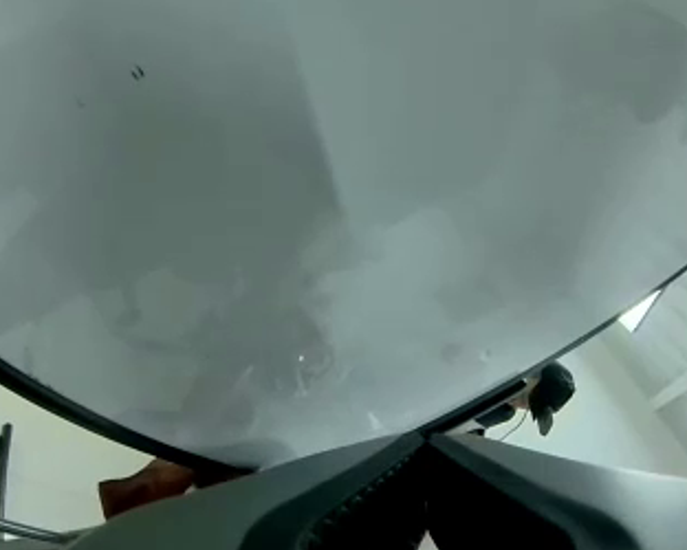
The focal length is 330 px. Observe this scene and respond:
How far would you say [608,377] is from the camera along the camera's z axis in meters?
1.953

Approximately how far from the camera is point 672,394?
5.301 feet

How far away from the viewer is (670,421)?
156.0cm

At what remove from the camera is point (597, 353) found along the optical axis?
209.1 centimetres

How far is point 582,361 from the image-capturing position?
2.108 m

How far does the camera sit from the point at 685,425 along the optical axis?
1.487m

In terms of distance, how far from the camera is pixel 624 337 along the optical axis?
81.31 inches

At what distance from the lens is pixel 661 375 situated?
1775mm
